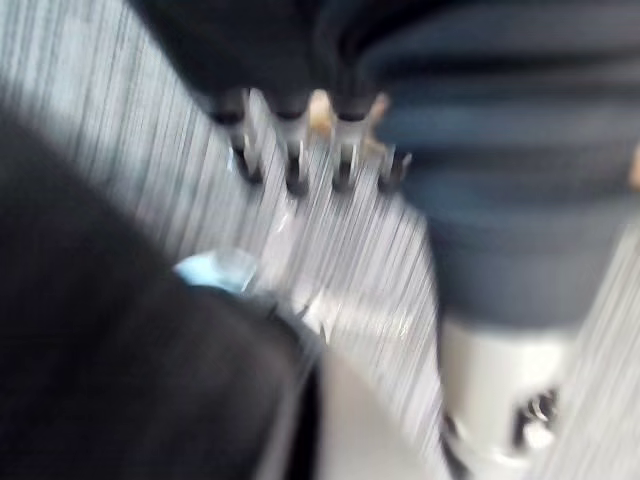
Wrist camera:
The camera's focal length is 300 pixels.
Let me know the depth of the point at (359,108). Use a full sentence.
The camera sees the point at (359,108) at a depth of 11 centimetres.

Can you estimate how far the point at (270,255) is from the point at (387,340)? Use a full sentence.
The point at (387,340) and the point at (270,255) sit about 41 centimetres from each other.

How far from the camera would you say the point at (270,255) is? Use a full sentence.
The point at (270,255) is at a depth of 61 centimetres.

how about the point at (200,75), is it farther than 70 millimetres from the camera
yes

